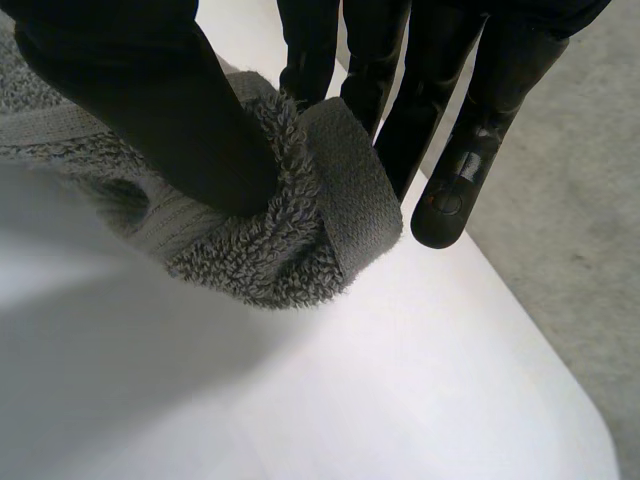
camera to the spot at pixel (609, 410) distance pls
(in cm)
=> roughly 60 centimeters
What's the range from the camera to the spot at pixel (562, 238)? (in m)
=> roughly 0.57 meters
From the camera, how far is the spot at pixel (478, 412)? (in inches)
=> roughly 13 inches
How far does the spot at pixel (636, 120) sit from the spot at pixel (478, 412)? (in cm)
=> roughly 44 centimeters
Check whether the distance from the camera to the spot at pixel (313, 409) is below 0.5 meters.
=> yes
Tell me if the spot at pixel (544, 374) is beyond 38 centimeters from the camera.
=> yes
